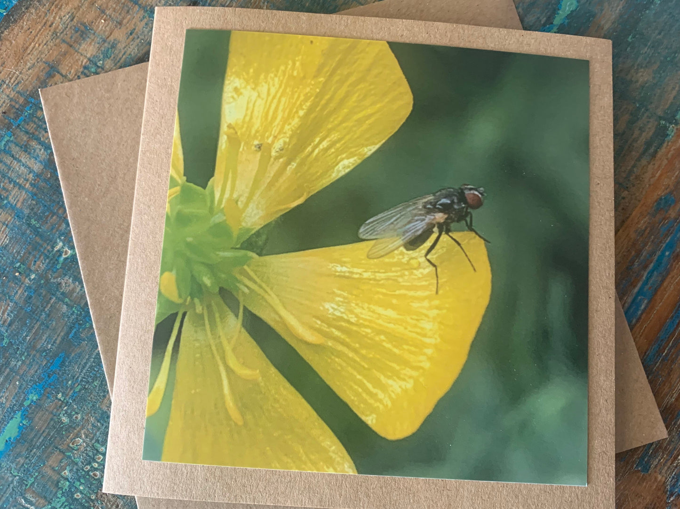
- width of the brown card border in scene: 169 mm.
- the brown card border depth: 176 mm.
